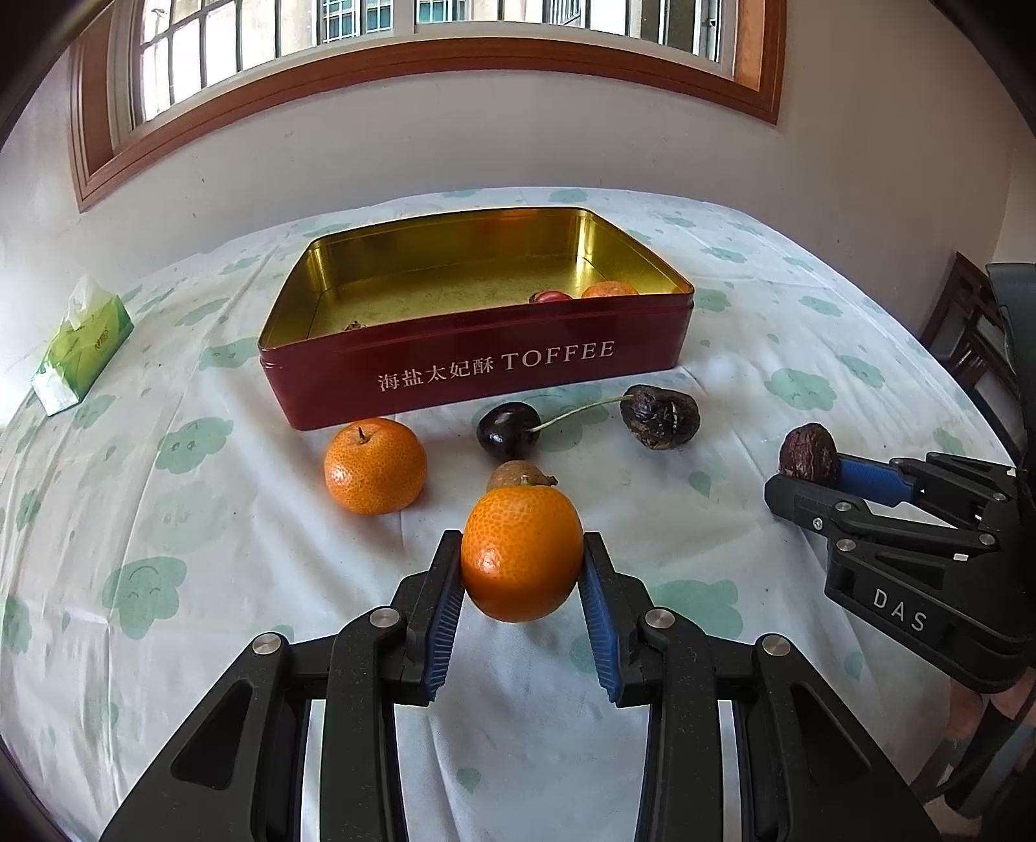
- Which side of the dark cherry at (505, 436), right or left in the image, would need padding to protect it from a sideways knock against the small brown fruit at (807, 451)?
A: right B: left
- A
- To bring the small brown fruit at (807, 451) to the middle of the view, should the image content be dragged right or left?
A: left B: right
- A
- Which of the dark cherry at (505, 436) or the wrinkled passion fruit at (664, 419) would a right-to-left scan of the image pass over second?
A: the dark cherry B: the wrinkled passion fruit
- A
